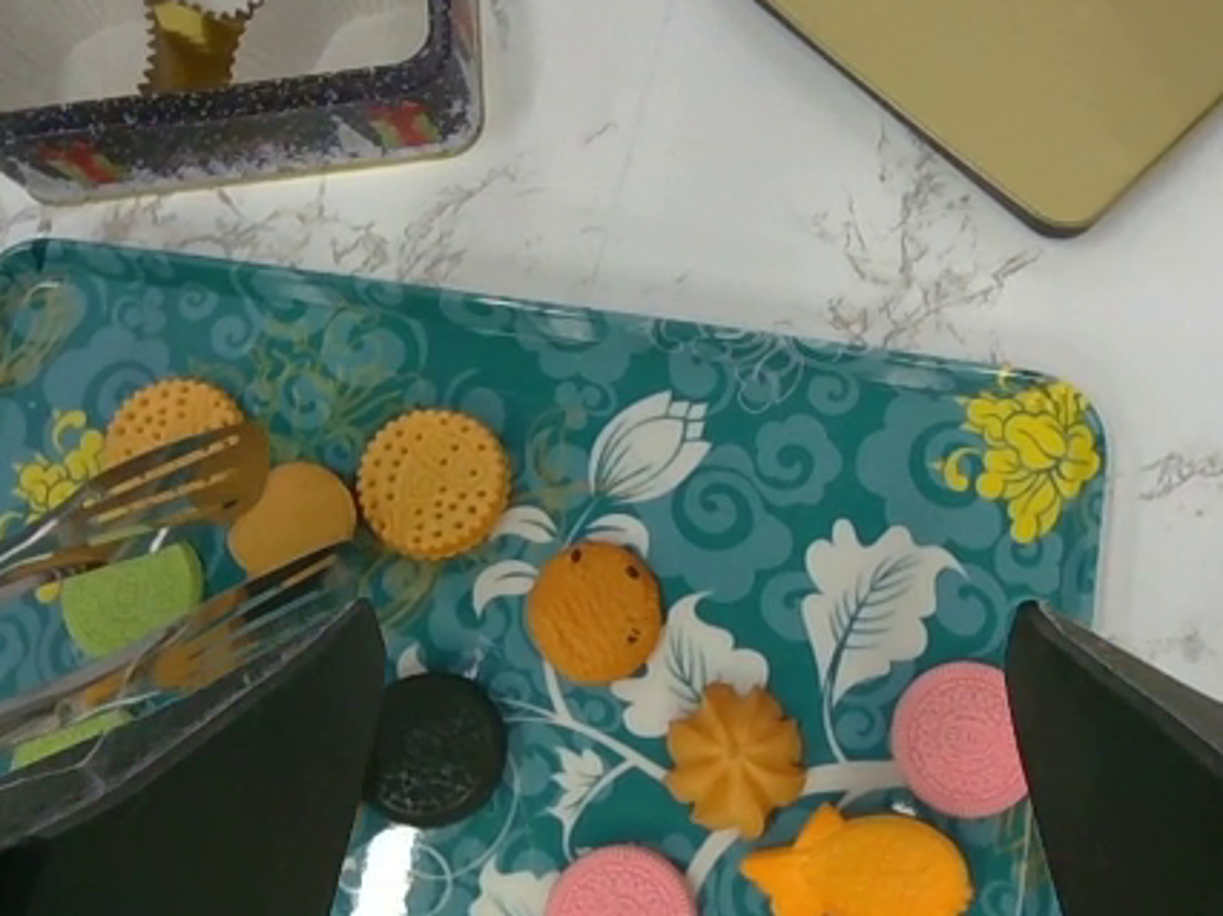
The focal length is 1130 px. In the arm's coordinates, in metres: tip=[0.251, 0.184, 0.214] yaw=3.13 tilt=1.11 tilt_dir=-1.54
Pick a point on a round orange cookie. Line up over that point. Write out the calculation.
Round orange cookie: pixel (595, 601)
Where the gripper would land: (752, 705)
Offset right in the picture ≈ -0.046 m
Offset up in the picture ≈ 0.031 m
Picture right, in the arm's axes = (cos(yaw), sin(yaw)) = (cos(3.13), sin(3.13)) = (-1.000, 0.012)
Picture up, in the arm's axes = (-sin(yaw), cos(yaw)) = (-0.012, -1.000)
Move = offset right × picture right + offset up × picture up = -0.046 × (-1.000, 0.012) + 0.031 × (-0.012, -1.000) = (0.046, -0.032) m
New position = tip + move = (0.251, 0.184) + (0.046, -0.032) = (0.297, 0.152) m
Distance to move = √(0.046² + (-0.032)²) = 0.056 m
Lined up to begin with (within 0.02 m)? 0.056 ≥ 0.02, so no
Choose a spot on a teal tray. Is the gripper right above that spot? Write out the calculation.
Teal tray: pixel (851, 515)
Where the gripper would land: (752, 705)
Offset right in the picture ≈ 0.031 m
Offset up in the picture ≈ 0.058 m
Picture right, in the arm's axes = (cos(yaw), sin(yaw)) = (cos(3.13), sin(3.13)) = (-1.000, 0.012)
Picture up, in the arm's axes = (-sin(yaw), cos(yaw)) = (-0.012, -1.000)
Move = offset right × picture right + offset up × picture up = 0.031 × (-1.000, 0.012) + 0.058 × (-0.012, -1.000) = (-0.032, -0.058) m
New position = tip + move = (0.251, 0.184) + (-0.032, -0.058) = (0.219, 0.126) m
Distance to move = √((-0.032)² + (-0.058)²) = 0.066 m
Lined up (within 0.02 m)? 0.066 ≥ 0.02, so no
